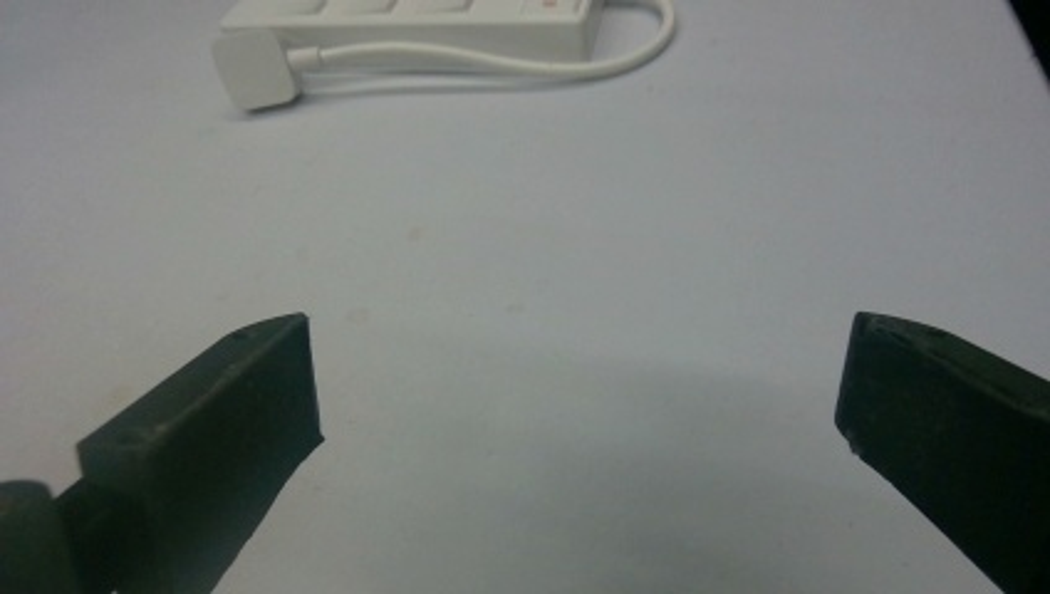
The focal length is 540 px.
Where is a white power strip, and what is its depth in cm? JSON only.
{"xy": [526, 38], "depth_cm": 27.1}
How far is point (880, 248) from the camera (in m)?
0.19
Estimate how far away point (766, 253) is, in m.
0.20
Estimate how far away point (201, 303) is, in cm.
21.4
